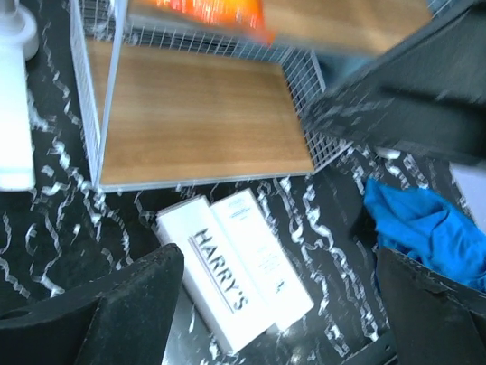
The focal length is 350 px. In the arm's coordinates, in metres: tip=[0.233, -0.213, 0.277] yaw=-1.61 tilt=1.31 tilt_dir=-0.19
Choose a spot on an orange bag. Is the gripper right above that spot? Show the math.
Orange bag: pixel (236, 9)
Going straight down, the gripper lands at: (155, 316)
Gap right in the picture ≈ -0.030 m, after correcting for the viewing angle (in raw pixels, the point is right of the landing spot)
Gap up in the picture ≈ 0.132 m
Picture right, in the arm's axes = (cos(yaw), sin(yaw)) = (cos(-1.61), sin(-1.61)) = (-0.039, -0.999)
Picture up, in the arm's axes = (-sin(yaw), cos(yaw)) = (0.999, -0.039)
Move = gap right · picture right + gap up · picture up = -0.030 · (-0.039, -0.999) + 0.132 · (0.999, -0.039) = (0.133, 0.025) m
New position = tip + move = (0.233, -0.213) + (0.133, 0.025) = (0.366, -0.188) m
Length of the move = √(0.133² + 0.025²) = 0.135 m
Lined up (within 0.02 m)? 0.135 ≥ 0.02, so no
